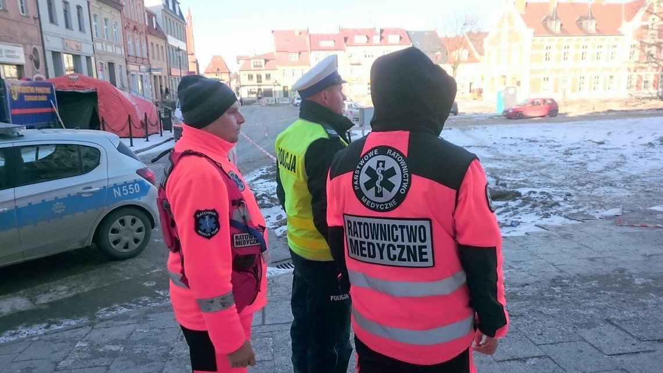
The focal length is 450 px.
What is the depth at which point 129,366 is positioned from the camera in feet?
10.6

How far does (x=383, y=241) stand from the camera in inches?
68.5

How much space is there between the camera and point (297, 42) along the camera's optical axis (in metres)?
78.7

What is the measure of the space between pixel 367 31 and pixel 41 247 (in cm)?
7556

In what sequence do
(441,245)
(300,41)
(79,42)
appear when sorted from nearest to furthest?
(441,245)
(79,42)
(300,41)

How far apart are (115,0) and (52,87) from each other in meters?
22.8

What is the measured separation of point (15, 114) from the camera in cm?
1302

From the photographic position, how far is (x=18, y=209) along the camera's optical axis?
4.80 meters

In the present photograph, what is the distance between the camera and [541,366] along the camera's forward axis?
9.93 feet

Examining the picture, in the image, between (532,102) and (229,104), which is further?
(532,102)

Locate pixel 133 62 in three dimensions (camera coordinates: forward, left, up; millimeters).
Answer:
(38656, 16990, 10628)

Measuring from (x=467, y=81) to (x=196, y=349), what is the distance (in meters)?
75.1

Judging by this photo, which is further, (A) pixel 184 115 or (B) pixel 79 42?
(B) pixel 79 42

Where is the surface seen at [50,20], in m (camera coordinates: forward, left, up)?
(24.55, 15.29, 9.06)

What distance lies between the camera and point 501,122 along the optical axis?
27156 mm

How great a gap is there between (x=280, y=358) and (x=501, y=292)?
2018 millimetres

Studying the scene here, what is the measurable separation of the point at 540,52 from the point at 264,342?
5476cm

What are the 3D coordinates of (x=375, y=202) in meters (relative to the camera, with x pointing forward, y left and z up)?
(1.73, -0.17, -0.06)

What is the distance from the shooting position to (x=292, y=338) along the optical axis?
2855mm

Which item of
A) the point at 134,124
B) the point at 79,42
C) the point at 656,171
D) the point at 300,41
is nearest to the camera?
the point at 656,171

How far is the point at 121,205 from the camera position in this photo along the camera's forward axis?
18.5 ft

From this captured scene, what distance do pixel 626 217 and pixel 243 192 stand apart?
725 centimetres

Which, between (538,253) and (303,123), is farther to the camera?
(538,253)
